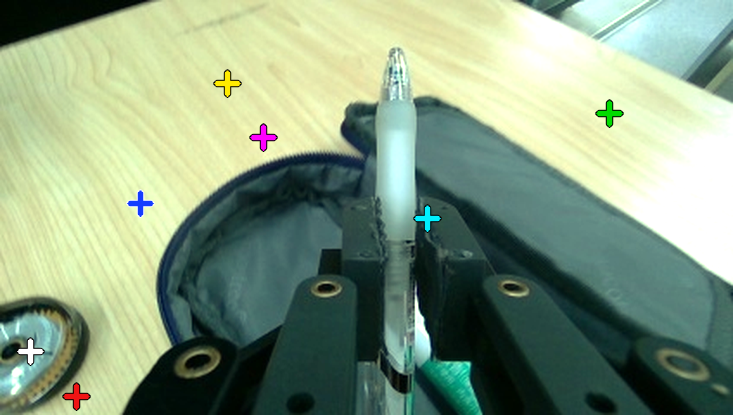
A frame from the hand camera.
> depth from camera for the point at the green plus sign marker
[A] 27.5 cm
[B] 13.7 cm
A
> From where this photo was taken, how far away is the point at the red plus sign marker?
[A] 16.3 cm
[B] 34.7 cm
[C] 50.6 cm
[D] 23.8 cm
A
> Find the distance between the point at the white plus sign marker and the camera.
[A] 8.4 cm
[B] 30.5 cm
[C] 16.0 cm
C
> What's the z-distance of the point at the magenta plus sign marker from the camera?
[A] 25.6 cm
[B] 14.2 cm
A
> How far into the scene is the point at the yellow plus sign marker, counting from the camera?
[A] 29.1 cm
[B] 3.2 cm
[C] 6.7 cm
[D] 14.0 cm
A
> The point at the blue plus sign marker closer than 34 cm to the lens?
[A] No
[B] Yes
B
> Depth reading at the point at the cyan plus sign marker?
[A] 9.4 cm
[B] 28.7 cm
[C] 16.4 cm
A
